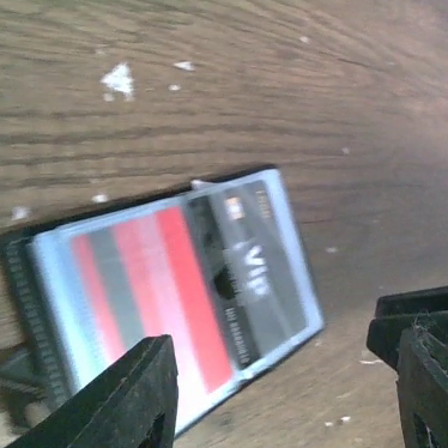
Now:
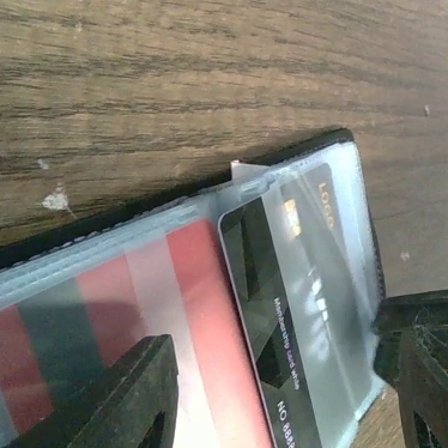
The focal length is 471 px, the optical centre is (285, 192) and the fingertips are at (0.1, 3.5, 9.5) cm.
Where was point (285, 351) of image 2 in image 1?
[230, 282]
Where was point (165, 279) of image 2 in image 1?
[156, 233]
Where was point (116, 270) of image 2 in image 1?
[131, 226]
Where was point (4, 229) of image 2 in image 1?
[79, 208]
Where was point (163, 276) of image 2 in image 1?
[155, 231]
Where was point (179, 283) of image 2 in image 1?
[163, 236]
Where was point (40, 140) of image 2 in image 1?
[92, 169]
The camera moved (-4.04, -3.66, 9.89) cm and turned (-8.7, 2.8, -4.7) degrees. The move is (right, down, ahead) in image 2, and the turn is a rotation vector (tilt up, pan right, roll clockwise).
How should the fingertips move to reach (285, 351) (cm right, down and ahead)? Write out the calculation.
Match in image 1: (230, 282)
Lens distortion: small
With the camera's turn undone = (230, 282) rotated by (8.7, -2.8, 4.7) degrees = (203, 204)
Disparity in y = 204 − 351 = -147 px
Pixels from centre = 204 − 192 = 12 px
Depth = (focal length × move down − pixels from centre × move ahead) ÷ disparity = (471 × (-3.66) − 12 × 9.89) ÷ (-147) = (-1723.86 − 118.68) ÷ (-147) = -1842.54 ÷ (-147) = 12.5 cm
Right of the camera = (x − centre x) × depth ÷ focal length = (285 − 285) × 12.5 ÷ 471 = 0.0 cm
Down from the camera = (y − centre y) × depth ÷ focal length = (351 − 192) × 12.5 ÷ 471 = 4.2 cm
From the fingertips = (right, down, depth) − fingertips = (0.0, 4.2, 12.5) − (0.1, 3.5, 9.5) = (-0.1, 0.7, 3.0) cm
Is that point where the fingertips would close? no
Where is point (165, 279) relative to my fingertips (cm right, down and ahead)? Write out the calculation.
Match in image 1: (156, 233)
Lens distortion: small
With the camera's turn undone = (156, 233) rotated by (8.7, -2.8, 4.7) degrees = (131, 150)
Disparity in y = 150 − 279 = -129 px
Pixels from centre = 150 − 192 = -42 px
Depth = (focal length × move down − pixels from centre × move ahead) ÷ disparity = (471 × (-3.66) − (-42) × 9.89) ÷ (-129) = (-1723.86 − (-415.38)) ÷ (-129) = -1308.48 ÷ (-129) = 10.1 cm
Right of the camera = (x − centre x) × depth ÷ focal length = (165 − 285) × 10.1 ÷ 471 = -2.6 cm
Down from the camera = (y − centre y) × depth ÷ focal length = (279 − 192) × 10.1 ÷ 471 = 1.9 cm
From the fingertips = (right, down, depth) − fingertips = (-2.6, 1.9, 10.1) − (0.1, 3.5, 9.5) = (-2.7, -1.6, 0.6) cm
Is that point where the fingertips would close? maybe
